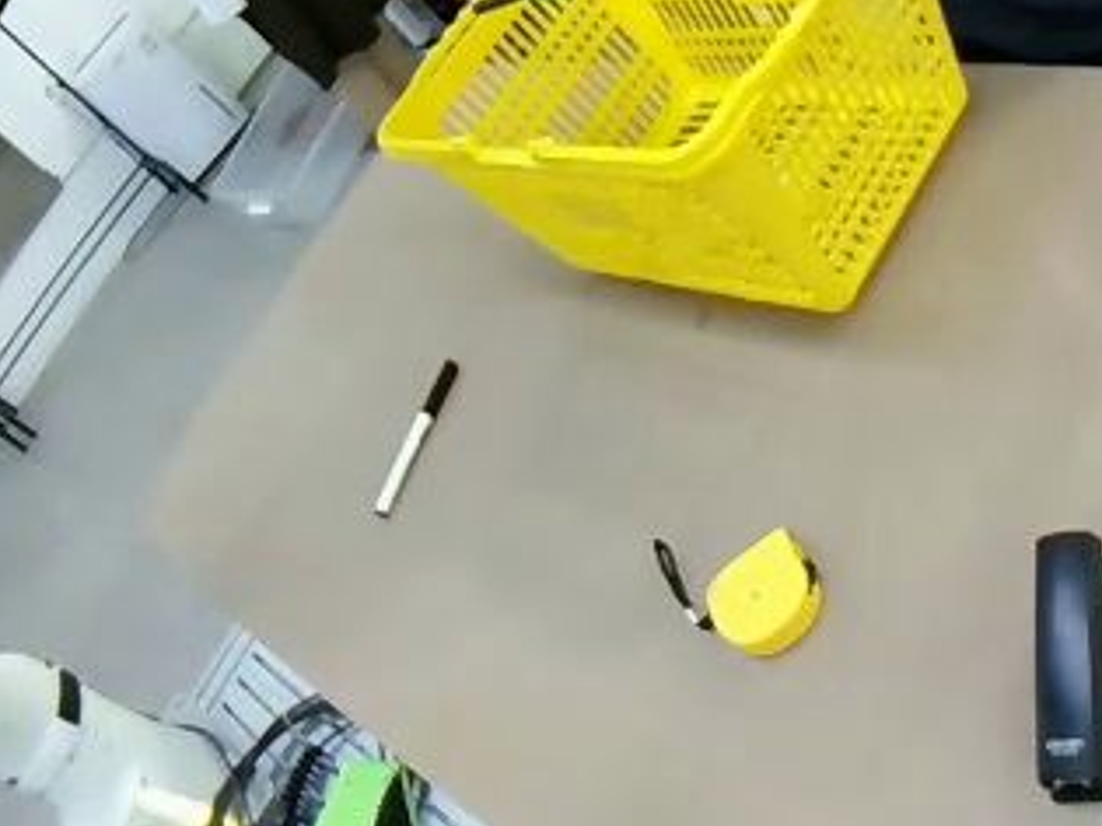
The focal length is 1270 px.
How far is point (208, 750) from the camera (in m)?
1.09
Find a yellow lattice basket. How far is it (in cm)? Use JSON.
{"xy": [725, 113], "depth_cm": 63.4}
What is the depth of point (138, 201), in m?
4.27
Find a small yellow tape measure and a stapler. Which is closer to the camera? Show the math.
Small yellow tape measure: at (764, 600), depth ≈ 66.8 cm
Stapler: at (1082, 586), depth ≈ 53.8 cm
Compare the depths: 53.8 < 66.8
Answer: stapler
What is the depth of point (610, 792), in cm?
67.8
